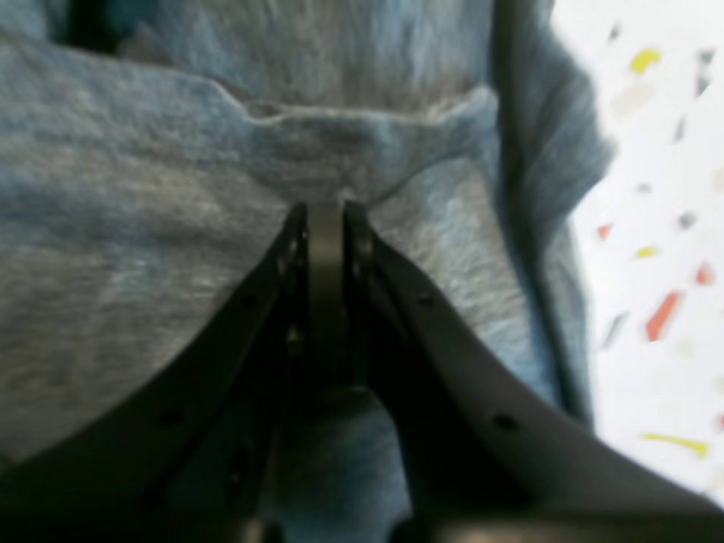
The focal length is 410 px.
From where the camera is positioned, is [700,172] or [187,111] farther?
[700,172]

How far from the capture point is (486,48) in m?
0.137

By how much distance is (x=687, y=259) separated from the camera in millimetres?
162

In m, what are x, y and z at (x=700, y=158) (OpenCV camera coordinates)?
(0.126, -0.042, 0.162)

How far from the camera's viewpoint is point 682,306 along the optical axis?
0.163 metres

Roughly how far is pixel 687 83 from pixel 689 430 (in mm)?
131

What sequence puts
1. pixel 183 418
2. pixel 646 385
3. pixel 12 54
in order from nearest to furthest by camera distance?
pixel 183 418, pixel 12 54, pixel 646 385

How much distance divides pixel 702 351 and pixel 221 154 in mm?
188

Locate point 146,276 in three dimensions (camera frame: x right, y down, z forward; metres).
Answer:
(-0.064, 0.001, 0.119)

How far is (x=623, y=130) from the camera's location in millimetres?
156

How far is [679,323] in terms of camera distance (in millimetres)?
163

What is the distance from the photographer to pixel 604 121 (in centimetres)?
15.5

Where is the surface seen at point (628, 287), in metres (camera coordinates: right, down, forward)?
(0.098, 0.006, 0.159)

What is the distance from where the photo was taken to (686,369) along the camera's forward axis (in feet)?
0.537

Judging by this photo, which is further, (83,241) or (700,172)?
(700,172)

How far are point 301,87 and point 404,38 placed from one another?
0.036 m

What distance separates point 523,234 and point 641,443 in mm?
95

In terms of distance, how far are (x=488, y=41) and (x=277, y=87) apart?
7.0cm

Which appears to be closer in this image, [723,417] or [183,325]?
[183,325]

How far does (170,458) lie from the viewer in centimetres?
4.9

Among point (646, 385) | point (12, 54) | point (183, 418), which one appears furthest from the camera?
point (646, 385)

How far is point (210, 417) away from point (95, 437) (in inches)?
0.56

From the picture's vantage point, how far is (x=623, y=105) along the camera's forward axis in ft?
0.512
